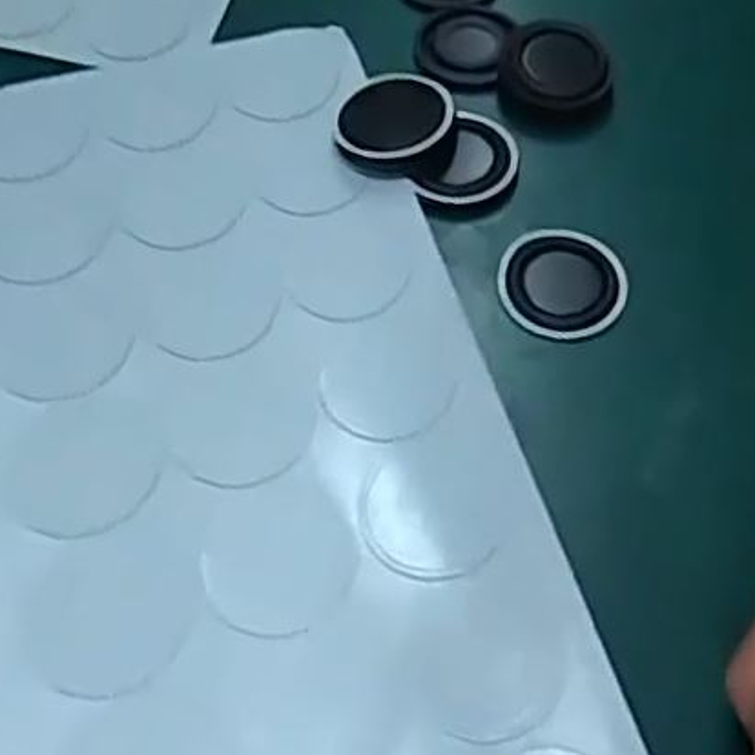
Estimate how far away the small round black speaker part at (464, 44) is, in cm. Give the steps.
Edge pixels: (413, 49), (504, 49)
True size ~ 3.2 cm
Size in pixels = 504 - 413 = 91 px
Focal length ~ 1110 px
Distance from the camera = focal length * true size / size in pixels = 1110 * 3.2 / 91 = 39.0 cm
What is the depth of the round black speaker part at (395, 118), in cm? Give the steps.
Edge pixels: (335, 124), (455, 124)
True size ~ 3.9 cm
Size in pixels = 455 - 335 = 120 px
Distance from the camera = focal length * true size / size in pixels = 1110 * 3.9 / 120 = 36.1 cm
